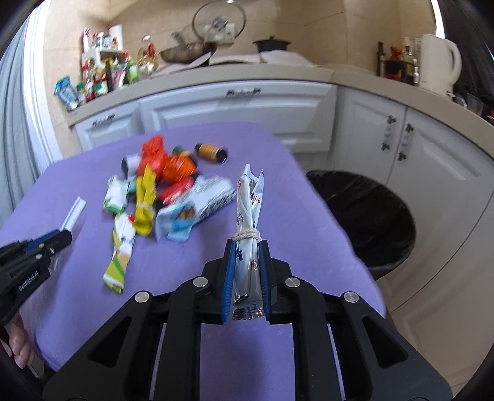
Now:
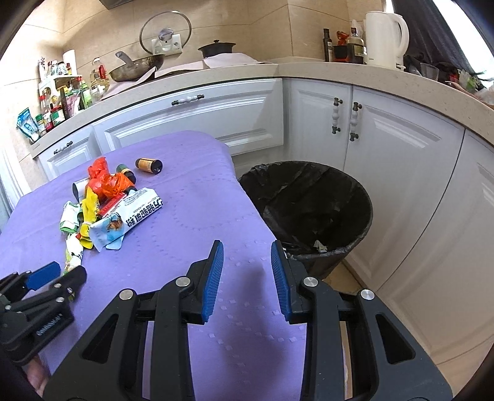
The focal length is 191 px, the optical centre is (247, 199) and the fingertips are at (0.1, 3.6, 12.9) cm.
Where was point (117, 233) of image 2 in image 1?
[185, 223]
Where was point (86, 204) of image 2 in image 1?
[143, 185]
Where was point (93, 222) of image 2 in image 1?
[150, 206]
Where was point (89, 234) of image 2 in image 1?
[151, 220]
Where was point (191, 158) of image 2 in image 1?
[258, 153]
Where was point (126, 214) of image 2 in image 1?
[198, 204]
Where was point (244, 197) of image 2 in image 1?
[323, 204]
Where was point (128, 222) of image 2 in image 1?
[200, 213]
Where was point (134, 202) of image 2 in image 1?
[207, 192]
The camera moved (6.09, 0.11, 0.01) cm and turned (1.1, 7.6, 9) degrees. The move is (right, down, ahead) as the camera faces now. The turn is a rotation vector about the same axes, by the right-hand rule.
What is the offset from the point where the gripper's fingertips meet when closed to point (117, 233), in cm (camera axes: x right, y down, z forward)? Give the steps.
In image 1: (185, 223)
Lens distortion: too large to triangulate
Depth ~ 16.6 cm
Right of the camera ~ -13.8 cm
Down from the camera ~ 3.6 cm
From the fingertips = (right, down, depth) - fingertips = (-13.8, 3.6, 16.6) - (0.1, 3.6, 12.9) = (-13.9, 0.0, 3.7) cm
Between the fingers? no
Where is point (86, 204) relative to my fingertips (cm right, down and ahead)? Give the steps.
In image 1: (143, 185)
Lens distortion: too large to triangulate
Depth ~ 18.6 cm
Right of the camera ~ -21.3 cm
Down from the camera ~ 0.8 cm
From the fingertips = (right, down, depth) - fingertips = (-21.3, 0.8, 18.6) - (0.1, 3.6, 12.9) = (-21.4, -2.8, 5.7) cm
Between the fingers? no
